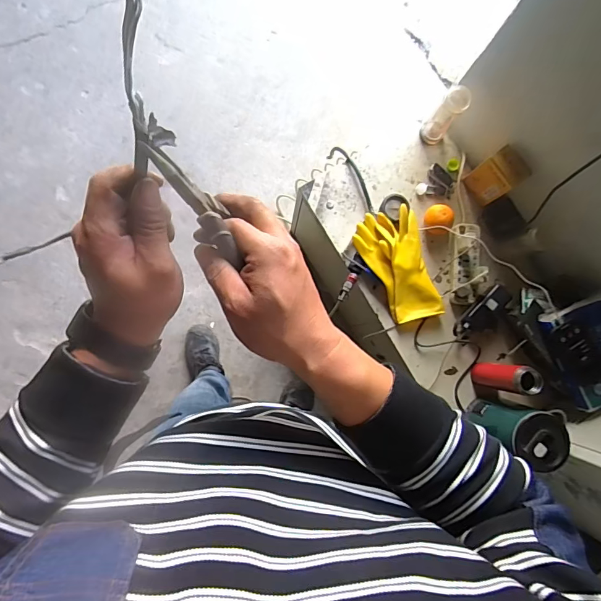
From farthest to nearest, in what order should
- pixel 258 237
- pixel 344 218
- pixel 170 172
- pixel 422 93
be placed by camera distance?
pixel 422 93
pixel 344 218
pixel 258 237
pixel 170 172

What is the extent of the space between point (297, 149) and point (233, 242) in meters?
1.066

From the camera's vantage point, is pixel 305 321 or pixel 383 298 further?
pixel 383 298

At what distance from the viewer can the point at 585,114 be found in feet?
2.246

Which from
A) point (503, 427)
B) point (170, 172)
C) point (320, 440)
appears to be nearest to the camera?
point (170, 172)

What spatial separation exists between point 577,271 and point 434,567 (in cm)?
72.3

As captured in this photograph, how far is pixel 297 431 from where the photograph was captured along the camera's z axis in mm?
376

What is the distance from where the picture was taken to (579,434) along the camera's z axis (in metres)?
0.709

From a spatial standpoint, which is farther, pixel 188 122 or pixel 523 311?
pixel 188 122

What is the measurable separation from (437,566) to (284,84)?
4.375 ft

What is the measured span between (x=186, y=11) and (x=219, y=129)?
385 mm

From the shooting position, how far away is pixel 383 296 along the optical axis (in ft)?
3.083

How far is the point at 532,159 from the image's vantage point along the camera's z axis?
80.8 cm

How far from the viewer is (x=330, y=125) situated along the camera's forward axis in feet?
4.198

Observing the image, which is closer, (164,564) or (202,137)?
(164,564)

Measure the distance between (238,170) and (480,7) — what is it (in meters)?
0.941

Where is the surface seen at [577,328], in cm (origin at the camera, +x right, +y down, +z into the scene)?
(47.8, 4.8, 72.0)

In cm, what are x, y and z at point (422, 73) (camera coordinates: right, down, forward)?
(37.0, -68.9, 126.3)

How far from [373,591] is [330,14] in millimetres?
1516

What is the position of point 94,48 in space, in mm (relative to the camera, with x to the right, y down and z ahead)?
(-623, -761, 1257)

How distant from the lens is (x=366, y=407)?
325 mm

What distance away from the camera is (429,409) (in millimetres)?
353

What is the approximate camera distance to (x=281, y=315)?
0.986 feet
